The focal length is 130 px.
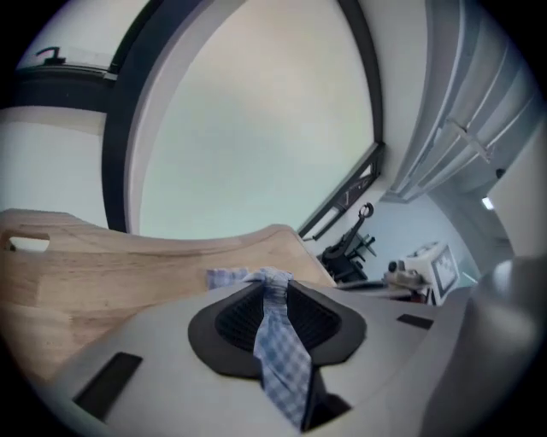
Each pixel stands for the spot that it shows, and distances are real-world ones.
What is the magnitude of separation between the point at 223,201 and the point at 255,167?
0.851 ft

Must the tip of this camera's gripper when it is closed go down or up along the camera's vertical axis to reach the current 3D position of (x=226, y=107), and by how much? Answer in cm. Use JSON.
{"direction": "up", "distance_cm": 45.8}

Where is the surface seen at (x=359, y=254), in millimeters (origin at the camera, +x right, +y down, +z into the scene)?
(1194, 521, 1616)

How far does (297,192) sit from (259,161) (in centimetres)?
50.2

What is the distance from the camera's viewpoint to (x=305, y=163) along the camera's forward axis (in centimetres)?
84.2

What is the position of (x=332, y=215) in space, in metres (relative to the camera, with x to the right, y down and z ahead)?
(1.024, -0.051, 2.226)

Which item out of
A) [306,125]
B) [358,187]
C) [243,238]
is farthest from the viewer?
[358,187]

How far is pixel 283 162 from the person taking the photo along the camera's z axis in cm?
73.3

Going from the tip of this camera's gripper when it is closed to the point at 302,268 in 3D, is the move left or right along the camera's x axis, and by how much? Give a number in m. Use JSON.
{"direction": "right", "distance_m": 0.073}

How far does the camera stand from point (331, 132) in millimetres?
736

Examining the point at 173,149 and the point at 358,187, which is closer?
the point at 173,149

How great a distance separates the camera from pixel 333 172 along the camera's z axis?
115.0 centimetres

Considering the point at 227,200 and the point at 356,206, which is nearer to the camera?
the point at 227,200

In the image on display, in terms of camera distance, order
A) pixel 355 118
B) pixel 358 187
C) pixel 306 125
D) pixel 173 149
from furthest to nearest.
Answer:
pixel 358 187 → pixel 355 118 → pixel 306 125 → pixel 173 149

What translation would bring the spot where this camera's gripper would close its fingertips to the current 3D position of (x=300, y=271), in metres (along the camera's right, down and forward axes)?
(0.062, 0.097, 0.234)

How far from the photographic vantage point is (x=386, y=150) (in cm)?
118.7

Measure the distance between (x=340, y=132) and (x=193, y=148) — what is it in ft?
3.080

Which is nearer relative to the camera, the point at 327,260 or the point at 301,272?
the point at 301,272

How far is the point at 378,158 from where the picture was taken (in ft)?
4.514

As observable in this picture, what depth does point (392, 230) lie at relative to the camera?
217.0cm

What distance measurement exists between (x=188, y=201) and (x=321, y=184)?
3.617ft

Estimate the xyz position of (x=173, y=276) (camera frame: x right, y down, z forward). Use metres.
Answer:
(-0.145, 0.084, 0.148)

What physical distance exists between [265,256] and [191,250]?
0.165 meters

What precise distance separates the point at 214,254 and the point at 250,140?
516 mm

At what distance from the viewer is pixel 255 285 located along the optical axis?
0.320 feet

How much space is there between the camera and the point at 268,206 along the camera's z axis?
3.229 feet

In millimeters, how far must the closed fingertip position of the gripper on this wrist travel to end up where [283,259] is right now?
236
